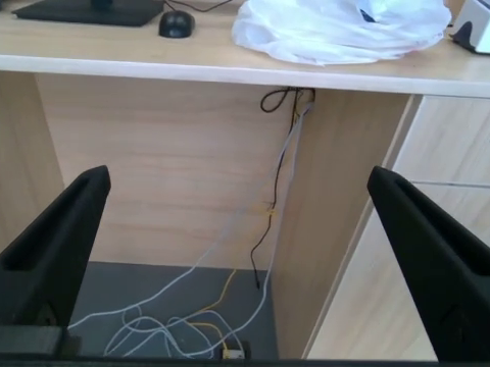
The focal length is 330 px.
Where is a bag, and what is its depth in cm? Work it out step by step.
Pixel: (339, 29)
Edge pixels: (232, 33), (444, 33)
Span in pixels = 444 - 232 = 212 px
True span ≈ 27.2 cm
Depth = focal length · true span / span in pixels = 330 · 27.2 / 212 = 42.3 cm
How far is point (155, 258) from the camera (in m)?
1.328
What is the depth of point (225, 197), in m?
1.104
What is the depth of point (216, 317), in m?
1.169
